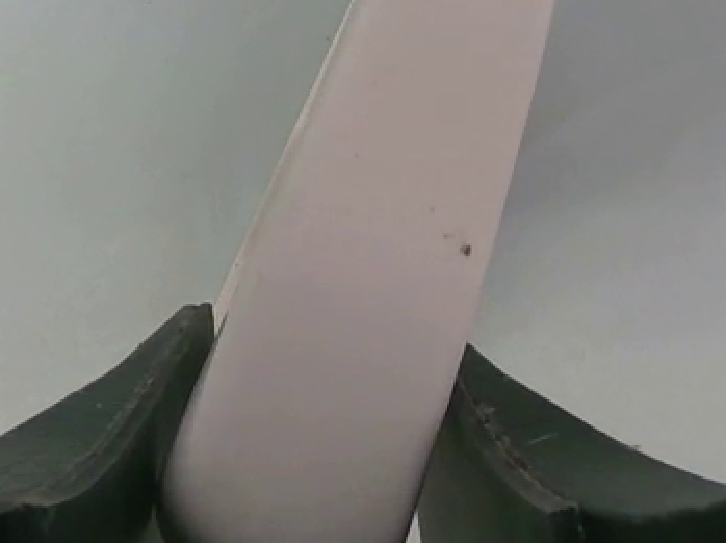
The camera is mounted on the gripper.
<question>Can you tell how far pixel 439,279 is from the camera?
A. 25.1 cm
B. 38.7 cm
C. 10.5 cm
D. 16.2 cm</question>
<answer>C.</answer>
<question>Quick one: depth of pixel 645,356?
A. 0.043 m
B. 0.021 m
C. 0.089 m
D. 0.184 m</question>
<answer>D.</answer>
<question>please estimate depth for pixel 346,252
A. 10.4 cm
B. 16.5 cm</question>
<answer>A.</answer>
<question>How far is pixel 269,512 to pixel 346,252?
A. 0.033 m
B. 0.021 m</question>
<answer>A.</answer>
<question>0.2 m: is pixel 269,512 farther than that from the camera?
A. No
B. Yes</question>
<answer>A.</answer>
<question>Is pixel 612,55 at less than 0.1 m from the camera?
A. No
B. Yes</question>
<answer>A.</answer>
